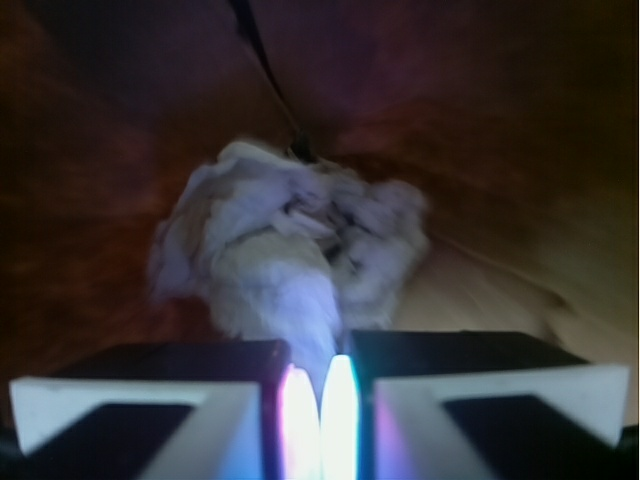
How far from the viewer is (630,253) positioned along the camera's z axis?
0.071 metres

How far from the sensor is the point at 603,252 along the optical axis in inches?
2.96

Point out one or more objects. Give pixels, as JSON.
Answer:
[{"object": "white paper", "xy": [290, 249]}, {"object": "brown paper bag", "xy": [480, 121]}]

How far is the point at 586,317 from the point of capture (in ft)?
0.257

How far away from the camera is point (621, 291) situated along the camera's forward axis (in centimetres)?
7.4

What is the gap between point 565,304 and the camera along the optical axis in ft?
0.265
